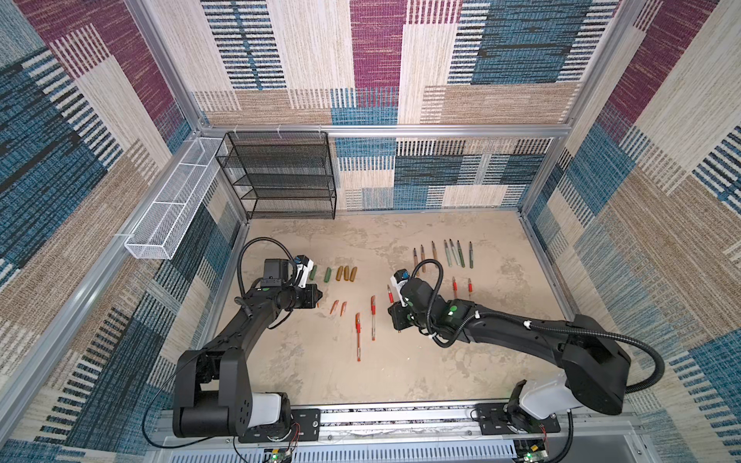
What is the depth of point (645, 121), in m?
0.700
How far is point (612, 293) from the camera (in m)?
0.819
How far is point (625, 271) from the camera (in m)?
0.772
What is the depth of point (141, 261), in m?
0.724
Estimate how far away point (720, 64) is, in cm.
54.5
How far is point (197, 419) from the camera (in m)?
0.420
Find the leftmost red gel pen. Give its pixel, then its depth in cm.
(358, 326), 91.0 cm
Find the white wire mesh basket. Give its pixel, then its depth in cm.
(160, 232), 71.9 cm
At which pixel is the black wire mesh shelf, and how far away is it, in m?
(276, 175), 1.112 m
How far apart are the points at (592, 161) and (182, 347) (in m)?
1.334
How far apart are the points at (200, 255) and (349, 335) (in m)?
0.553
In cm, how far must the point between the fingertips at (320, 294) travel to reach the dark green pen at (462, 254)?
53.6
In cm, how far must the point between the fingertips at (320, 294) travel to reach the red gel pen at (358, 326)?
15.5
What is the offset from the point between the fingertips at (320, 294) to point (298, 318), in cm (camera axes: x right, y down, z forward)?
-7.6, 8.3, 4.5
